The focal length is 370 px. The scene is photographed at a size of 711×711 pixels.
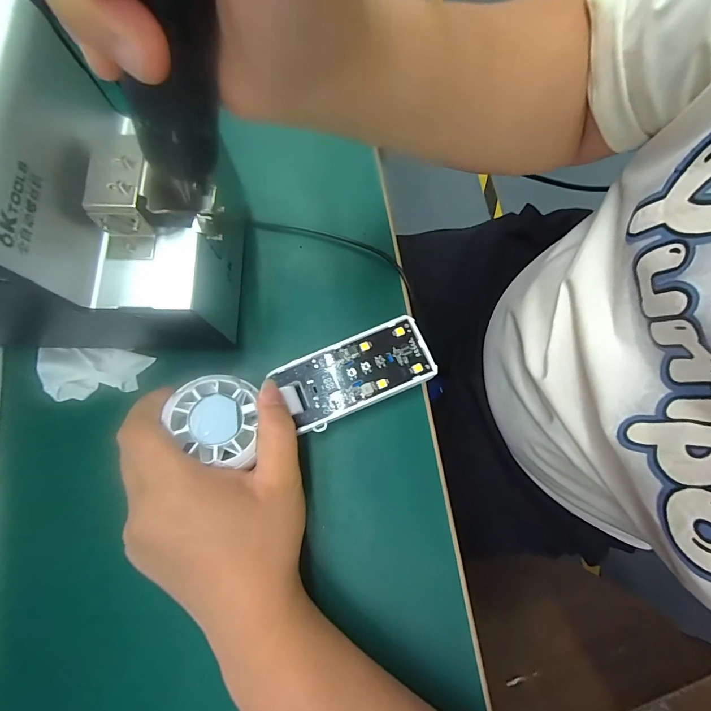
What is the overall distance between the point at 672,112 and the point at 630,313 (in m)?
0.12

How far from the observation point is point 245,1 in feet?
0.34

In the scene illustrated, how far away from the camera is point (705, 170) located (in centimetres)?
18.9

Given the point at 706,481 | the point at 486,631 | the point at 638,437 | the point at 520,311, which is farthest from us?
the point at 486,631

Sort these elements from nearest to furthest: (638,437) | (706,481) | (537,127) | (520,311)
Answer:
1. (706,481)
2. (638,437)
3. (537,127)
4. (520,311)

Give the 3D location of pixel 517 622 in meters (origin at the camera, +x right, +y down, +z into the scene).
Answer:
(0.239, 0.395, 0.553)

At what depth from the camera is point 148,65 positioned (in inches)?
4.31

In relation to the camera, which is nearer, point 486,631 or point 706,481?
point 706,481

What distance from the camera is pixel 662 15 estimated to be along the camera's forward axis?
19.1 centimetres

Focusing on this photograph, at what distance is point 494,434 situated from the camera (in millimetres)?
405

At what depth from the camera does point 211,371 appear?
10.99 inches

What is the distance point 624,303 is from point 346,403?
19.7 centimetres

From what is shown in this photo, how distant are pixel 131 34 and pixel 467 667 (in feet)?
1.21

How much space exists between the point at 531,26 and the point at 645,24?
0.06 metres

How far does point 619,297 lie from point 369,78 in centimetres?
21.6

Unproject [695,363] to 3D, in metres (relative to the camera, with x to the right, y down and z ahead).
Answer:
(0.194, 0.004, 0.214)

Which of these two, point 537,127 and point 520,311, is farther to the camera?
point 520,311

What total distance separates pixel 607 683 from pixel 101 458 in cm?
91.9

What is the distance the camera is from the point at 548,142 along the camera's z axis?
0.27m

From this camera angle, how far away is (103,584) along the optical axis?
0.64m

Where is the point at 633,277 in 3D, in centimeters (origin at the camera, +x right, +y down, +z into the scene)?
(17.6, -4.9, 23.7)

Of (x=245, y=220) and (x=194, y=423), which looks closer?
(x=194, y=423)

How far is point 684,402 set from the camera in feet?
0.72
